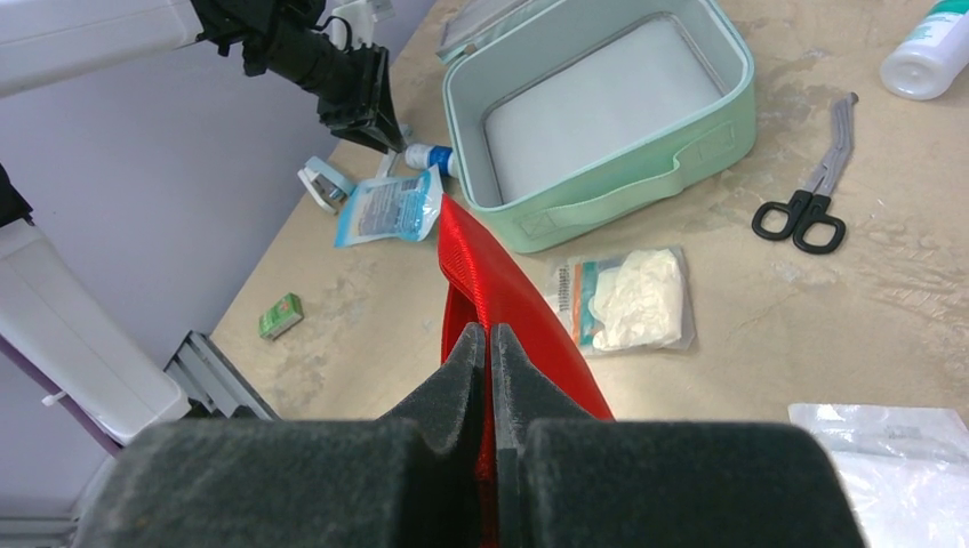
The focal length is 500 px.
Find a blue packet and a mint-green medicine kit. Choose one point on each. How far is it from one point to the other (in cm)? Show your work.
Blue packet: at (392, 210), depth ≈ 59.1 cm
Mint-green medicine kit: at (600, 109), depth ≈ 51.6 cm
Difference in the image plane ≈ 25.0 cm
Depth difference = 59.1 - 51.6 = 7.5 cm
Total distance = √(difference in the image plane² + depth difference²) = √(25.0² + 7.5²) = 26.1 cm
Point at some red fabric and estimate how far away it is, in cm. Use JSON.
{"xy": [493, 296], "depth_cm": 16.2}
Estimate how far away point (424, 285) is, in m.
0.54
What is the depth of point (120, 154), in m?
0.58
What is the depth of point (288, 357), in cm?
60.2
